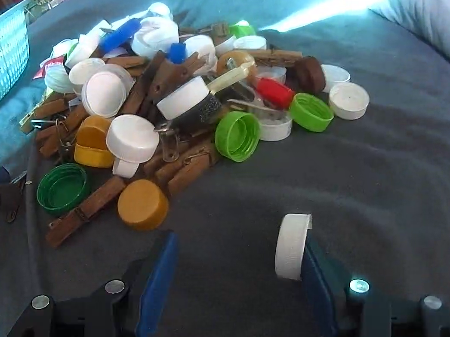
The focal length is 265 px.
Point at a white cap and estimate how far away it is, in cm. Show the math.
Position in the image: (291, 244)
Edge pixels: (276, 242), (304, 248)
Apparent span = √((304 − 276)² + (248 − 242)²) = 29 px
Actual span ≈ 1.1 cm
Distance = focal length × actual span / apparent span = 265 × 1.1 / 29 = 10.1 cm
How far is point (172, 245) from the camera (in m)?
0.104
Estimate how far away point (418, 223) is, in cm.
11.2
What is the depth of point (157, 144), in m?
0.144
